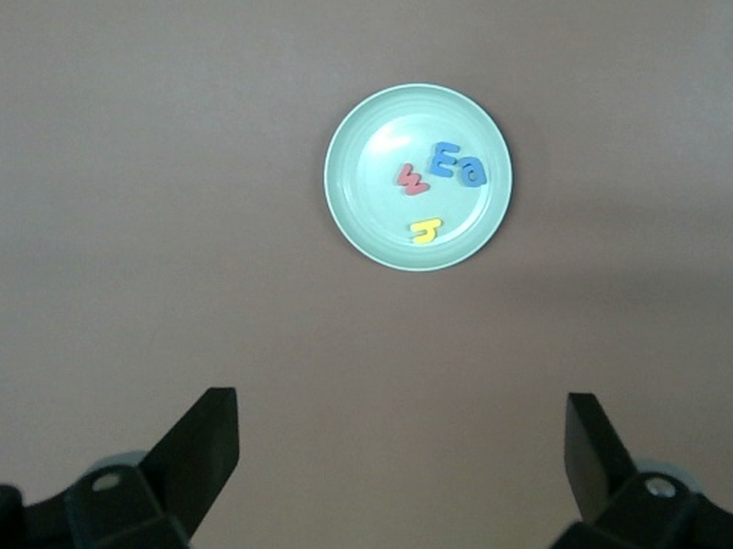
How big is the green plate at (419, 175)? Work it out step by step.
Actual size ≈ 20.1 cm
Edge pixels: (324, 177), (511, 177)
Apparent size = 511 - 324 = 187 px
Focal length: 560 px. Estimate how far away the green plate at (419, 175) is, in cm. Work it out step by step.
Depth = focal length * actual size / apparent size = 560 * 20.1 / 187 = 60.2 cm
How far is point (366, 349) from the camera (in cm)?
64.6
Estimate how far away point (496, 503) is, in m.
0.666
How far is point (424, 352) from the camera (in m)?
0.645
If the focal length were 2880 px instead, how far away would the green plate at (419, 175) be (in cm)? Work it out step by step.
Depth = focal length * actual size / apparent size = 2880 * 20.1 / 187 = 309.6 cm
